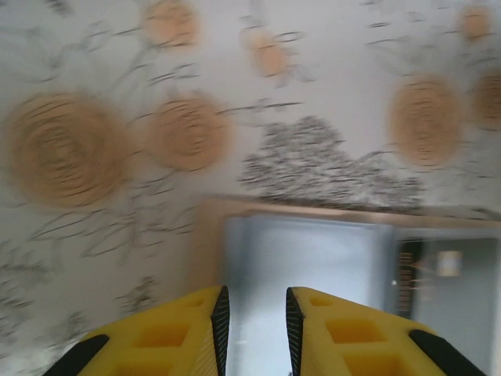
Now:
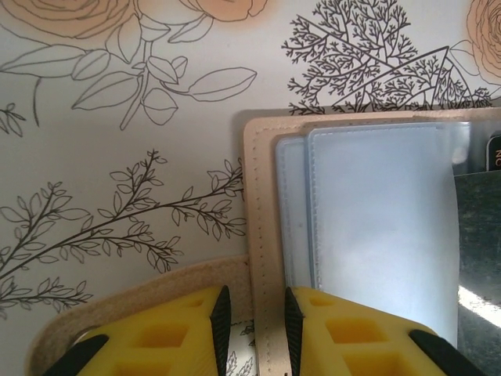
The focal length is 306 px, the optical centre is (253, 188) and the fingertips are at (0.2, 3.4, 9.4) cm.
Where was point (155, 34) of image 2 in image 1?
[139, 191]
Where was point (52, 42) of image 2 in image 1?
[66, 212]
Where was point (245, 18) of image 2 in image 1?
[207, 165]
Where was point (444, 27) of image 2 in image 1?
[372, 137]
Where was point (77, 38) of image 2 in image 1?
[83, 205]
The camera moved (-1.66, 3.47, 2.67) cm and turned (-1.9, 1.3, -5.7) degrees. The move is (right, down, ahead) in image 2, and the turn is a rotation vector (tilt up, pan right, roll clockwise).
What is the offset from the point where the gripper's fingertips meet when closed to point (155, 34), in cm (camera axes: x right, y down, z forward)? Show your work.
Same point in image 1: (139, 191)
Lens distortion: small
With the camera's turn undone = (139, 191) rotated by (1.9, -1.3, 5.7) degrees = (132, 169)
Disparity in y = 169 − 34 = 135 px
Pixels from centre = 169 − 188 = -19 px
Depth = (focal length × move down − pixels from centre × move ahead) / disparity = (306 × 3.47 − (-19) × 2.67) / 135 = (1061.82 − (-50.73)) / 135 = 1112.55 / 135 = 8.2 cm
Right of the camera = (x − centre x) × depth / focal length = (155 − 253) × 8.2 / 306 = -2.6 cm
Down from the camera = (y − centre y) × depth / focal length = (34 − 188) × 8.2 / 306 = -4.1 cm
Offset = (right, down, depth) − fingertips = (-2.6, -4.1, 8.2) − (0.2, 3.4, 9.4) = (-2.8, -7.5, -1.2) cm
Would the fingertips close on that exact spot? no
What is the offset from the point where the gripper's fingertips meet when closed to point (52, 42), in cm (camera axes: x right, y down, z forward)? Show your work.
Same point in image 1: (66, 212)
Lens distortion: small
With the camera's turn undone = (66, 212) rotated by (1.9, -1.3, 5.7) degrees = (56, 183)
Disparity in y = 183 − 42 = 141 px
Pixels from centre = 183 − 188 = -5 px
Depth = (focal length × move down − pixels from centre × move ahead) / disparity = (306 × 3.47 − (-5) × 2.67) / 141 = (1061.82 − (-13.35)) / 141 = 1075.17 / 141 = 7.6 cm
Right of the camera = (x − centre x) × depth / focal length = (52 − 253) × 7.6 / 306 = -5.0 cm
Down from the camera = (y − centre y) × depth / focal length = (42 − 188) × 7.6 / 306 = -3.6 cm
Offset = (right, down, depth) − fingertips = (-5.0, -3.6, 7.6) − (0.2, 3.4, 9.4) = (-5.2, -7.0, -1.8) cm
Would the fingertips close on that exact spot? no
